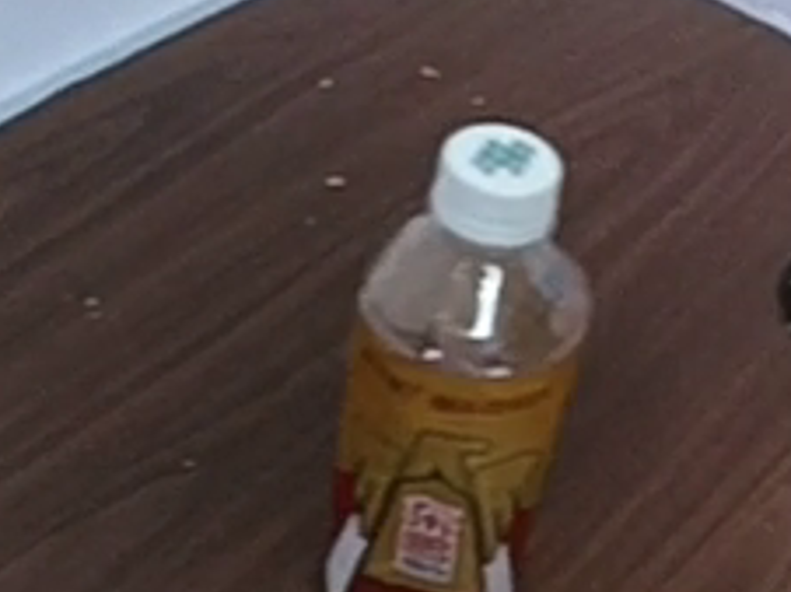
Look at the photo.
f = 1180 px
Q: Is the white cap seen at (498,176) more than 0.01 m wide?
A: yes
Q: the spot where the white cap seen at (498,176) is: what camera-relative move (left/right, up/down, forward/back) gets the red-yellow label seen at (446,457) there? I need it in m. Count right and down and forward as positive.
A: [0.010, -0.068, -0.045]
